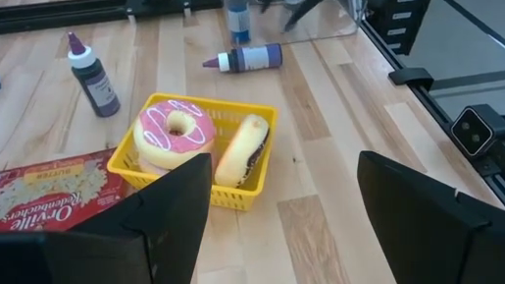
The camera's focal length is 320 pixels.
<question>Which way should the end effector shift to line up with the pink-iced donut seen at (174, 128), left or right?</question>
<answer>left</answer>
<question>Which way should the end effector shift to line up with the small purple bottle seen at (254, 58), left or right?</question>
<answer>left</answer>
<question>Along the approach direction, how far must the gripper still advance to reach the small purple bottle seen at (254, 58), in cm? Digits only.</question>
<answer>38.0</answer>
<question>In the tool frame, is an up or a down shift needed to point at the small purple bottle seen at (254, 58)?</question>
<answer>down</answer>
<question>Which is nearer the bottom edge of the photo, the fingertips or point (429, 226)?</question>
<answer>point (429, 226)</answer>
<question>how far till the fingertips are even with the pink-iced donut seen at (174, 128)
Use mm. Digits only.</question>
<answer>216</answer>
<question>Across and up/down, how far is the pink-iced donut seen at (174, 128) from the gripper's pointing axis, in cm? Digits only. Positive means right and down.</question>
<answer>(-10.3, 7.9)</answer>
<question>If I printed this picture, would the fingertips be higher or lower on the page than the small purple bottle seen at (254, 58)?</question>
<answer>lower</answer>
